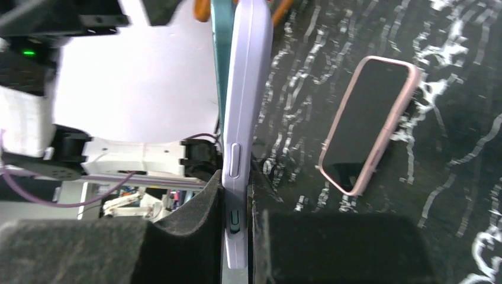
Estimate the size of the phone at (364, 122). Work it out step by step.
True size ≈ 15.3 cm
Endpoints: (334, 185), (395, 59)
Size in the image = √((395 − 334)² + (185 − 59)²) = 140 px
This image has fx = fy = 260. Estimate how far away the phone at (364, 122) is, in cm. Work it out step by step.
Distance = focal length × true size / size in the image = 260 × 15.3 / 140 = 28.4 cm
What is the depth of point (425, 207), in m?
0.220
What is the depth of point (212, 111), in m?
0.872
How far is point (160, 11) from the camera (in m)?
0.239
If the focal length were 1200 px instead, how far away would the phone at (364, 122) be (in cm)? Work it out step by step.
Distance = focal length × true size / size in the image = 1200 × 15.3 / 140 = 131.1 cm
